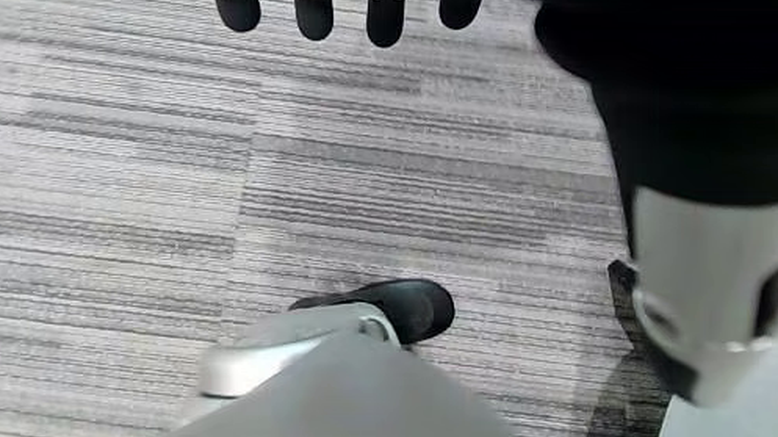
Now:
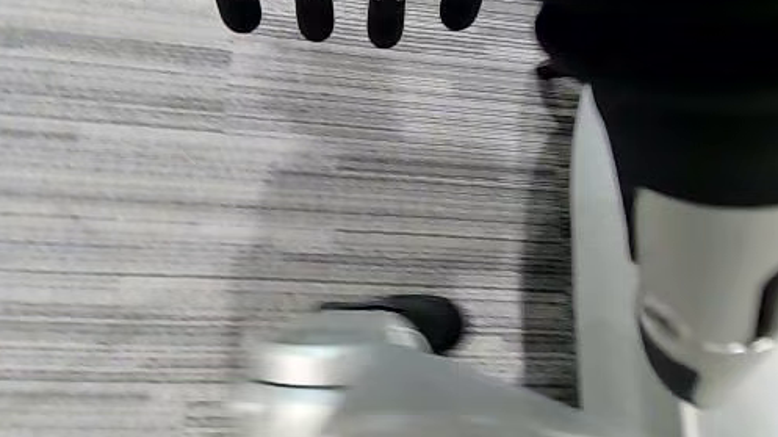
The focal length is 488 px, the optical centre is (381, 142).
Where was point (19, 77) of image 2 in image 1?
[4, 273]
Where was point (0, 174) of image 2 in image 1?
out of view
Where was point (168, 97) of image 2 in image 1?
[158, 302]
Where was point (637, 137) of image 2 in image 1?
on the gripper
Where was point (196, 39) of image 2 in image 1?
[194, 229]
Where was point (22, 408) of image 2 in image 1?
out of view
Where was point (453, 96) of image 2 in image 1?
[492, 306]
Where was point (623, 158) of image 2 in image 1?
on the gripper
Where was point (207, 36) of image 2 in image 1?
[206, 225]
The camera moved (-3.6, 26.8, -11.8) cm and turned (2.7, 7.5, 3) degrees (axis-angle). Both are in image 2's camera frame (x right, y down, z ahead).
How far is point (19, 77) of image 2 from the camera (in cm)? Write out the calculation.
In image 1: (4, 273)
Lens distortion: small
Without the rotation = (4, 273) rotated by (-2.7, -7.5, -3) degrees = (-108, 340)
Disparity in y = 340 − 77 = 263 px
Pixels from centre = 340 − 142 = 198 px
Depth = (focal length × move down − pixels from centre × move ahead) ÷ disparity = (488 × 26.8 − 198 × (-11.8)) ÷ 263 = (13078.4 − (-2336.4)) ÷ 263 = 15414.8 ÷ 263 = 58.6 cm
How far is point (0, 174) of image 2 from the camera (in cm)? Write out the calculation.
In image 1: out of view, so can't triangulate
Estimated depth ≈ 56.0 cm
